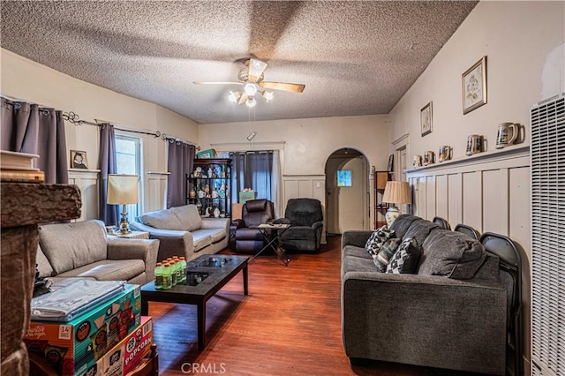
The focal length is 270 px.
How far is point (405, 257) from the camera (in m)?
2.131
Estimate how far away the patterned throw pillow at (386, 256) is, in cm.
257.8
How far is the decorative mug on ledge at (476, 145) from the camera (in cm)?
203.1
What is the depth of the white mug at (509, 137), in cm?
167.5
